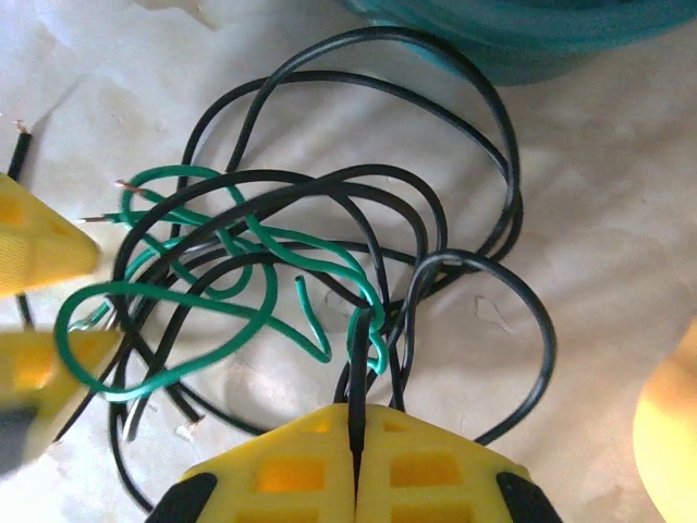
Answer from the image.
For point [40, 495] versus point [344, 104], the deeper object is point [40, 495].
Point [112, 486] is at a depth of 173 mm.
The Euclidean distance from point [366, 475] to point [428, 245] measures 93 mm.
